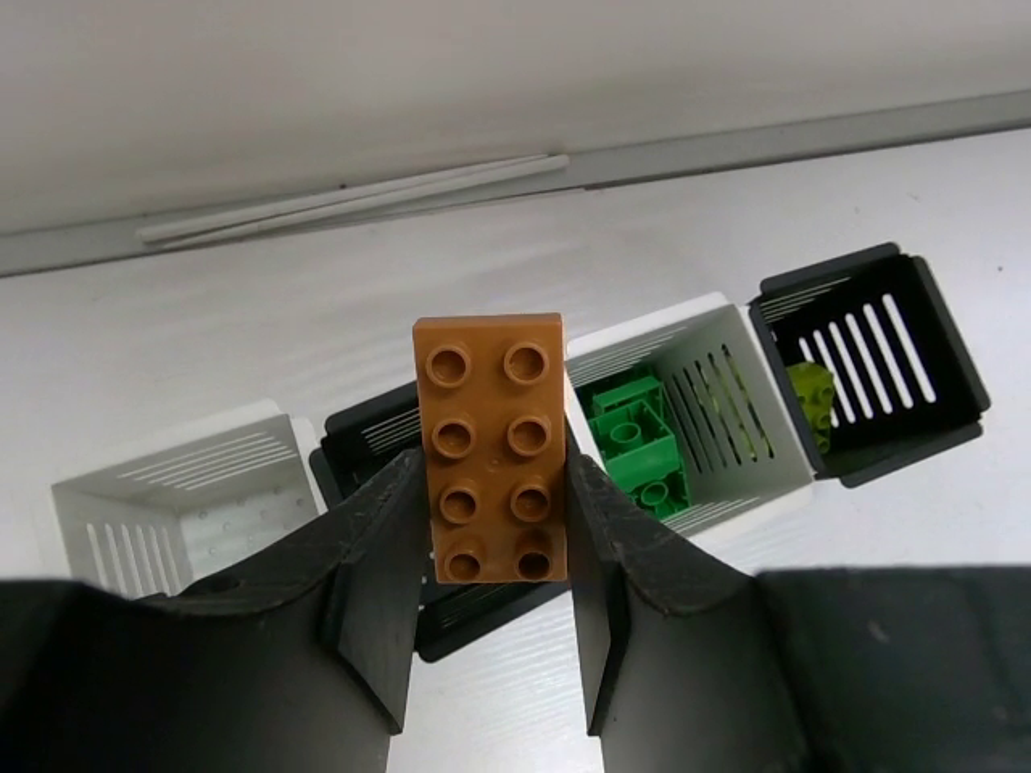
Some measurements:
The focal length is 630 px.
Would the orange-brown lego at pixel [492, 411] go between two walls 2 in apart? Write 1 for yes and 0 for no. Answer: 1
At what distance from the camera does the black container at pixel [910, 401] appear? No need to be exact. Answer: About 11 in.
